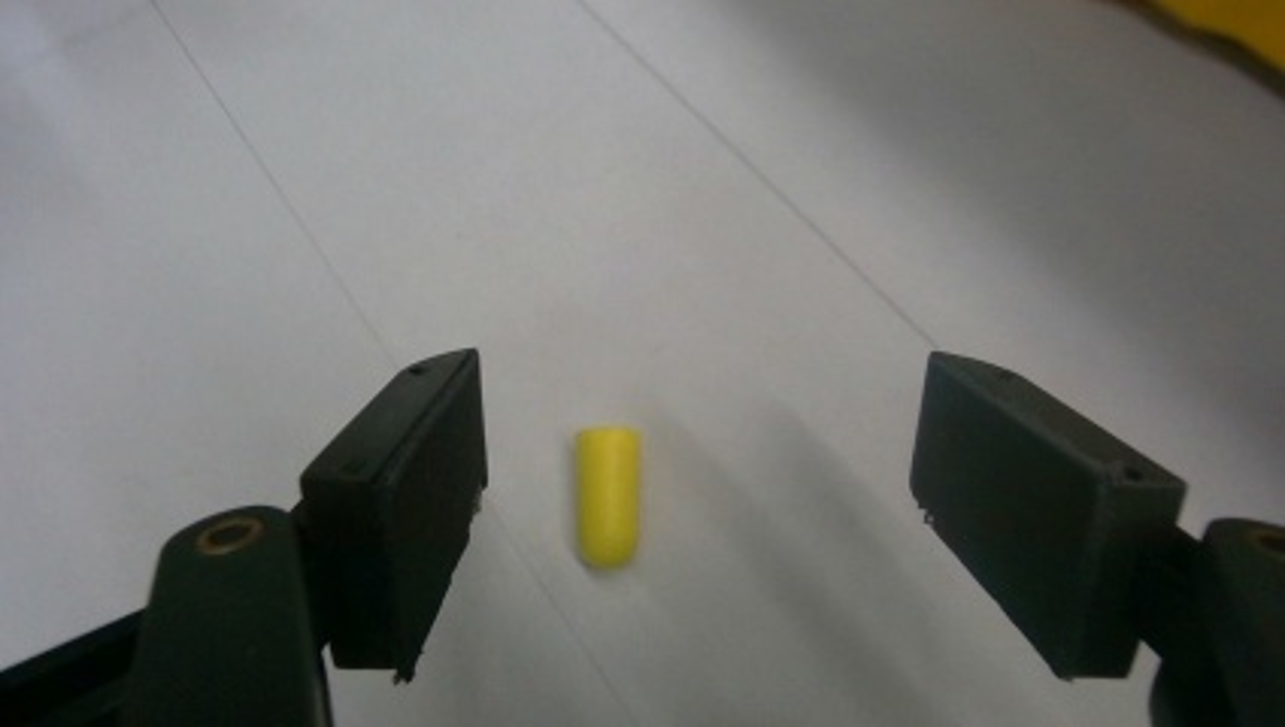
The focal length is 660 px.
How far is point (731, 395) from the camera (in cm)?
13.6
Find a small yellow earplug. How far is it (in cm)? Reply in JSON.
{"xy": [607, 446], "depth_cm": 12.0}
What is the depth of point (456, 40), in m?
0.173
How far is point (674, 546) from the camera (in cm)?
12.6
